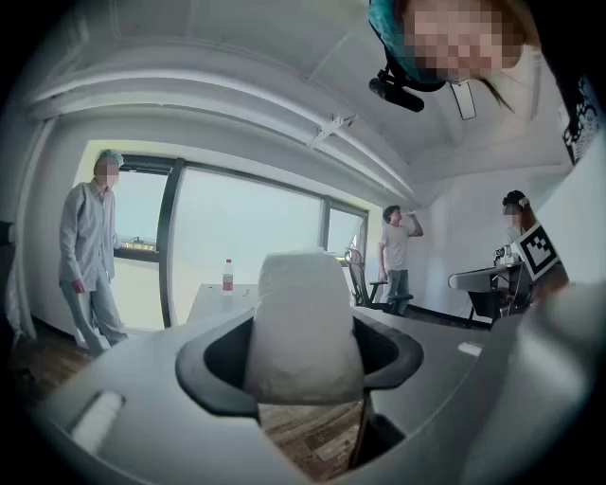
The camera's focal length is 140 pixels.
excess range of the spot at (432, 193) relative to the spot at (192, 306) (meters)	1.59
estimated 3D distance, the spot at (432, 193) to the spot at (272, 182) (meters)	2.89
depth reading for the spot at (422, 171) (meters)	2.27
excess range of the spot at (379, 296) relative to the spot at (272, 182) (meters)	0.43
lens-to-spot at (308, 305) distance (meters)	0.09
depth at the spot at (298, 240) (meters)	1.72
estimated 3D distance, the spot at (192, 306) to the spot at (298, 240) (meters)	1.31
